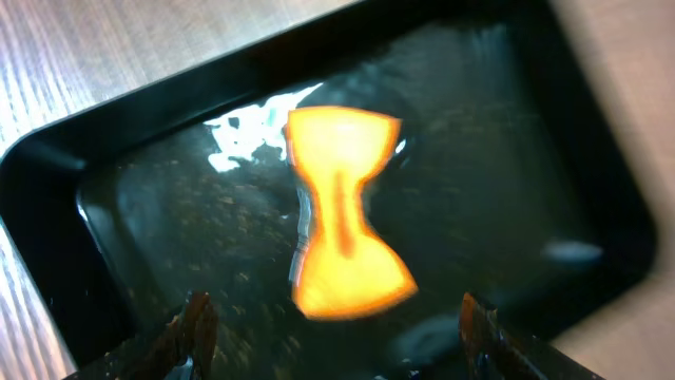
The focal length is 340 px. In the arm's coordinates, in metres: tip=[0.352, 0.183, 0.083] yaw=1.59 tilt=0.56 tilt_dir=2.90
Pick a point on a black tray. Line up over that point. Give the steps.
Black tray: at (42, 170)
Where the gripper would land: (314, 277)
Gap right in the picture: about -0.120 m
Gap up in the picture: about 0.046 m
Picture right, in the arm's axes = (cos(yaw), sin(yaw)) = (cos(1.59), sin(1.59)) = (-0.019, 1.000)
Picture up, in the arm's axes = (-sin(yaw), cos(yaw)) = (-1.000, -0.019)
Move = gap right * picture right + gap up * picture up = -0.120 * (-0.019, 1.000) + 0.046 * (-1.000, -0.019) = (-0.044, -0.121) m
New position = tip + move = (0.352, 0.183) + (-0.044, -0.121) = (0.308, 0.062) m
Distance to move = sqrt((-0.044)^2 + (-0.121)^2) = 0.129 m
Lined up already (within 0.02 m)? 0.129 >= 0.02, so no
